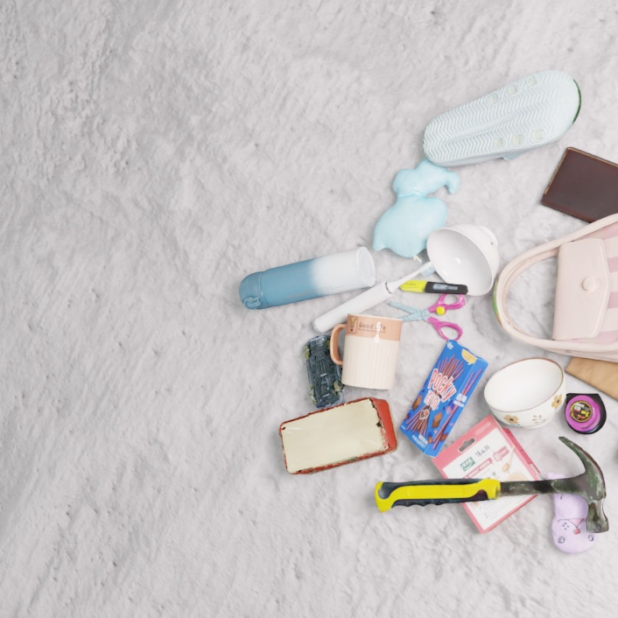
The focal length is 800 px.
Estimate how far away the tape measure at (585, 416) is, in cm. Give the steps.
Edge pixels: (563, 413), (606, 413)
Real span across the view ≈ 5.8 cm
Apparent span = 606 − 563 = 43 px
Depth = focal length × real span / apparent span = 800 × 5.8 / 43 = 107.9 cm
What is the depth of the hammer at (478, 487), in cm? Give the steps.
Edge pixels: (374, 486), (603, 509)
Real span across the view ≈ 31.3 cm
Apparent span = √((603 − 374)² + (509 − 486)²) = 230 px
Depth = focal length × real span / apparent span = 800 × 31.3 / 230 = 108.9 cm
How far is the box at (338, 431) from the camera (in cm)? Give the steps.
Edge pixels: (282, 451), (392, 422)
Real span across the view ≈ 17.1 cm
Apparent span = √((392 − 282)² + (451 − 422)²) = 114 px
Depth = focal length × real span / apparent span = 800 × 17.1 / 114 = 120.0 cm
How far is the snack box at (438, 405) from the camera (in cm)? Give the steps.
Edge pixels: (469, 350), (416, 447)
Real span across the view ≈ 15.9 cm
Apparent span = √((469 − 416)² + (447 − 350)²) = 111 px
Depth = focal length × real span / apparent span = 800 × 15.9 / 111 = 114.6 cm
